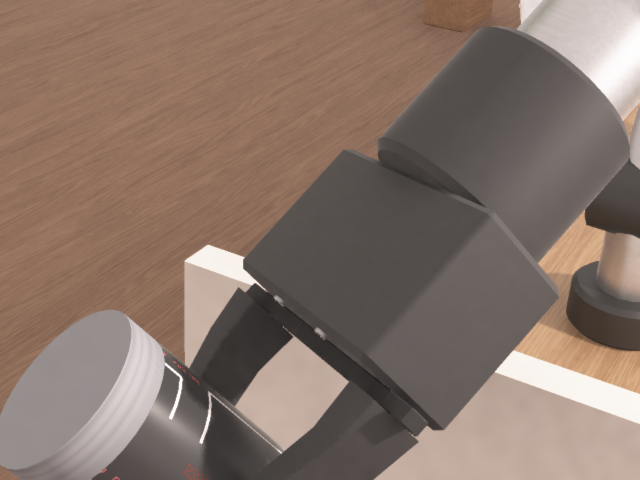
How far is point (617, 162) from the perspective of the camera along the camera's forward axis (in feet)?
1.257

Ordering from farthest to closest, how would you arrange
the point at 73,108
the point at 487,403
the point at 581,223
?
the point at 73,108, the point at 581,223, the point at 487,403

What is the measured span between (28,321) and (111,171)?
0.666 metres

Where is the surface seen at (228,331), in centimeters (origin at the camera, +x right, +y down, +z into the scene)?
(-3.4, 3.4, 41.6)

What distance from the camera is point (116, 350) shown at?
342mm

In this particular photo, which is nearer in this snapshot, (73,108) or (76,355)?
(76,355)

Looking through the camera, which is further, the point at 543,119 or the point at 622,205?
the point at 622,205

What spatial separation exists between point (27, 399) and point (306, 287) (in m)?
0.098

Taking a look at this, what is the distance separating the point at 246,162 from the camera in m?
2.774

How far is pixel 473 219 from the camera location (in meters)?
0.344

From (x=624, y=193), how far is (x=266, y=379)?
1.210 ft

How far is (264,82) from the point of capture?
3.262m

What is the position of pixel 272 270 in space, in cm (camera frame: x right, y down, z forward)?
(-1.7, 1.1, 40.1)

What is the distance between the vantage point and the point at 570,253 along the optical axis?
977mm

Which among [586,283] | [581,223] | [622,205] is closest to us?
[622,205]

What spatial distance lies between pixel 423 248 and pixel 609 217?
0.500 metres

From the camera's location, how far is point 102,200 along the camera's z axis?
2.553m

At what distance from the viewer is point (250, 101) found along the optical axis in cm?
312.7

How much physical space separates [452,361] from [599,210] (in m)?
0.500

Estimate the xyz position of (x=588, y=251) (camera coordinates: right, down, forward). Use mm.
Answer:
(236, 10, 982)

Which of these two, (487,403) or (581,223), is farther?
(581,223)

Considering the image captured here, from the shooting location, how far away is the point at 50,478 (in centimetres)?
33.3

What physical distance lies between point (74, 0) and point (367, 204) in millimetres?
3655
